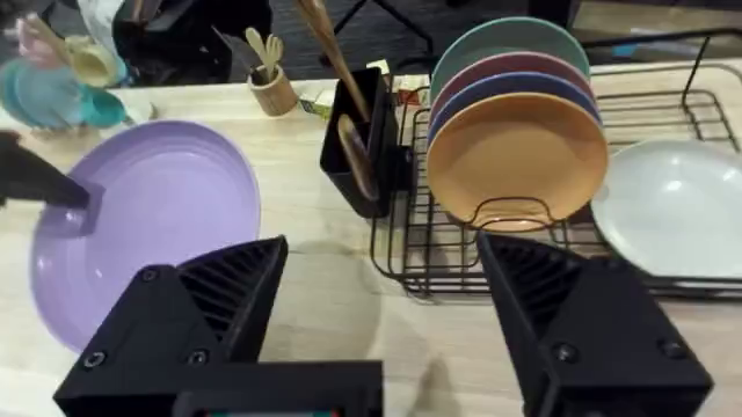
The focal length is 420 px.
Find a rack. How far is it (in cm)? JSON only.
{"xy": [696, 284], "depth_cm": 40.2}
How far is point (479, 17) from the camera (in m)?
2.17
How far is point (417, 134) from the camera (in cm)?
59.7
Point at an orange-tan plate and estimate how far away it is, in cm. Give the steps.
Location: (516, 156)
Edges: (427, 168), (607, 156)
Size in the image = sqrt((607 - 427)^2 + (168 - 156)^2) = 180 px
Real size: about 17.5 cm
Distance = focal length * real size / size in the image = 420 * 17.5 / 180 = 40.8 cm
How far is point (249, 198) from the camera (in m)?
0.30
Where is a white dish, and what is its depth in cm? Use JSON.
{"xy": [673, 202], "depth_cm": 45.3}
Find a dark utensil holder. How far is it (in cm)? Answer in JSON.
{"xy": [361, 152], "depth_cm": 30.2}
